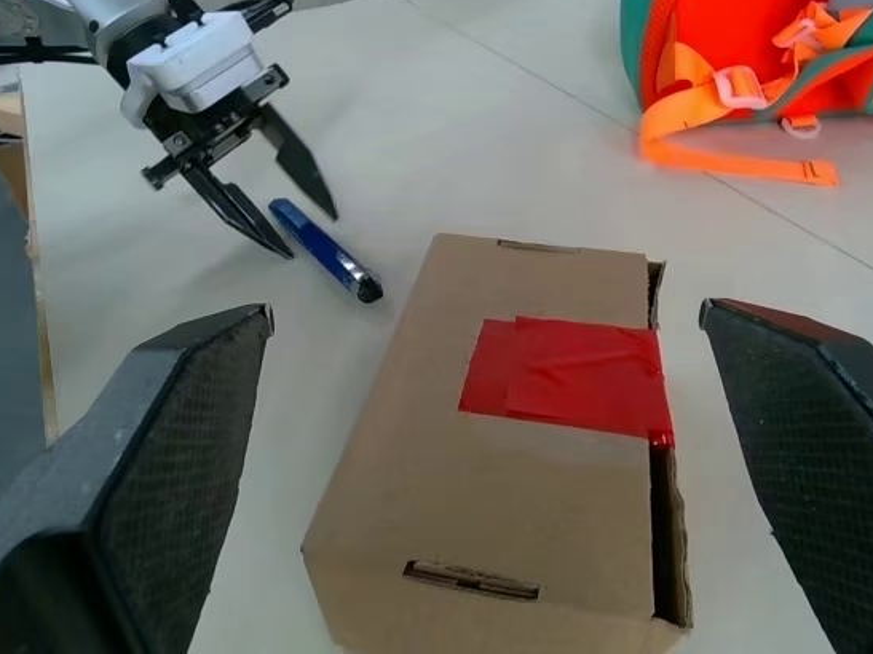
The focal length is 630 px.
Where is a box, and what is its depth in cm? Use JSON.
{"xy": [503, 496], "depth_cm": 16.7}
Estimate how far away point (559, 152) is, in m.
0.431
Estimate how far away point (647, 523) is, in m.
0.158
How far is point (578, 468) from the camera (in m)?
0.172
